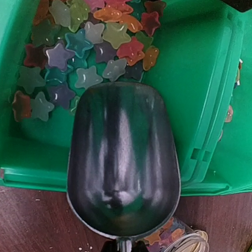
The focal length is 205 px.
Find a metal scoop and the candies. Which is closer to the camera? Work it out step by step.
Metal scoop: at (121, 159), depth ≈ 9.7 cm
Candies: at (88, 51), depth ≈ 15.0 cm
Comparison: 9.7 < 15.0
Answer: metal scoop
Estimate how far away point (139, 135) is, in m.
0.10
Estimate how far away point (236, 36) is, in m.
0.10
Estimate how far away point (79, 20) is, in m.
0.14
